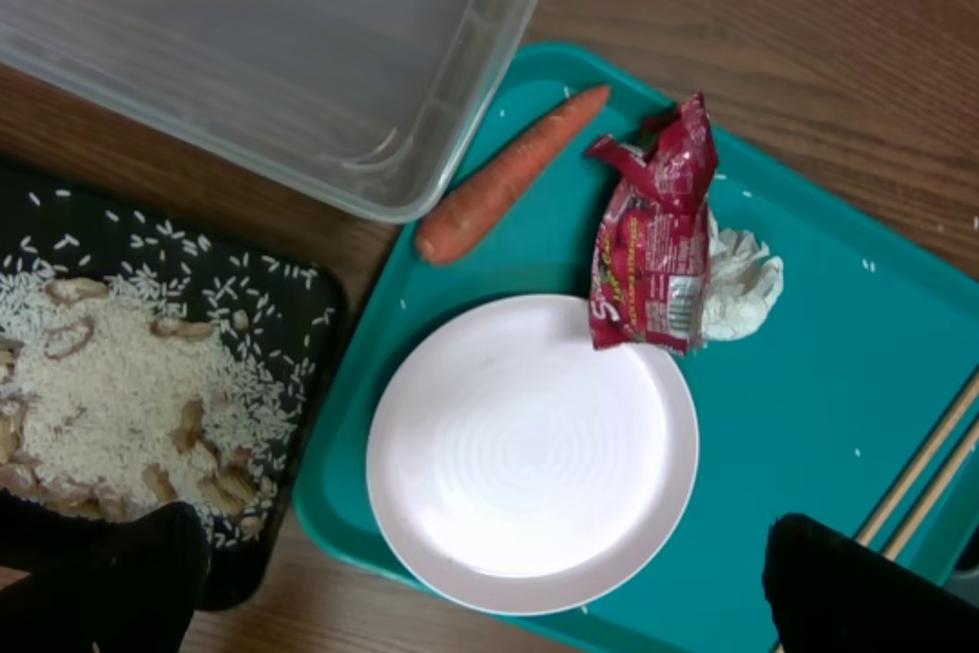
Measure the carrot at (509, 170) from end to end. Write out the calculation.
Physical span ~ 12.4 cm
Edge pixels: (423, 258), (593, 87)
Apparent span = sqrt((593 - 423)**2 + (258 - 87)**2) = 241 px
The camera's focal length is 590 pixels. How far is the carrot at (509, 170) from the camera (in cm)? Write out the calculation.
Distance from the camera = focal length * physical span / apparent span = 590 * 12.4 / 241 = 30.4 cm
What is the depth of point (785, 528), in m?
0.091
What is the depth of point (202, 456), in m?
0.316
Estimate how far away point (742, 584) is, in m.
0.382
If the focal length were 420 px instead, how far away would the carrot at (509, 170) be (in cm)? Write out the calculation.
Distance from the camera = focal length * physical span / apparent span = 420 * 12.4 / 241 = 21.6 cm
